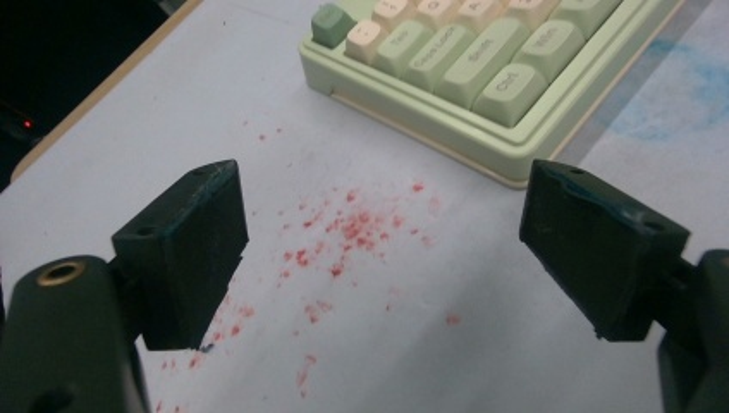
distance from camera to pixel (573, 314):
117 millimeters
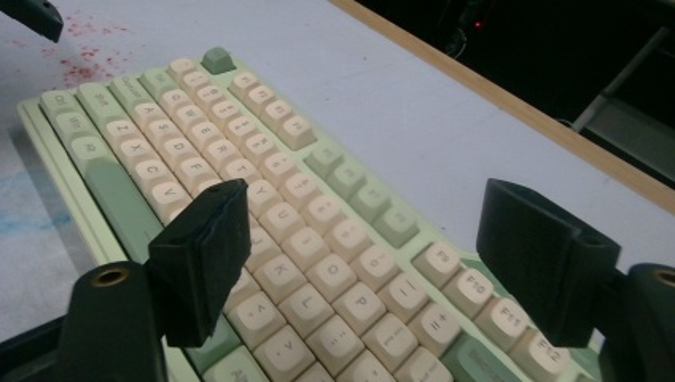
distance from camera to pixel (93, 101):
202 millimeters
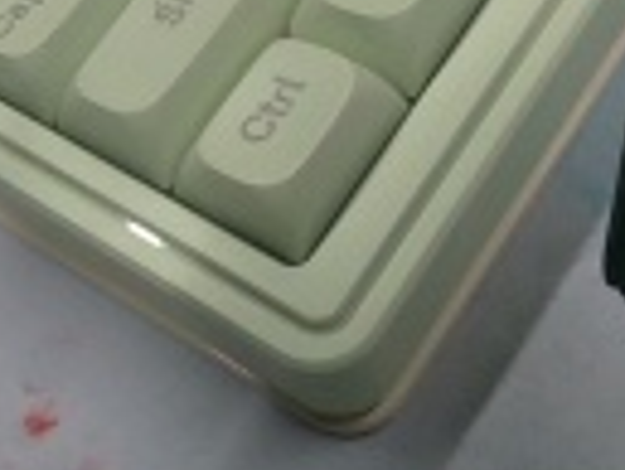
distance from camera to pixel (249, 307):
115 millimeters
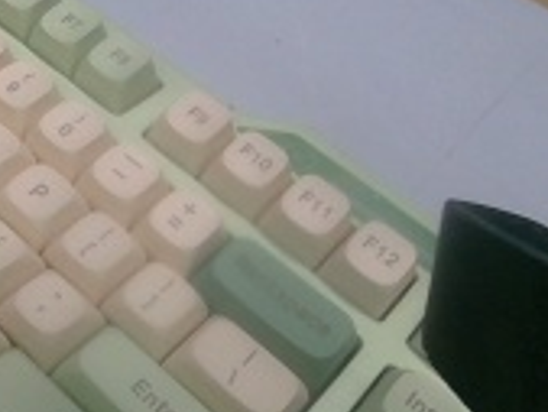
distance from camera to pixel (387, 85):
294 millimeters
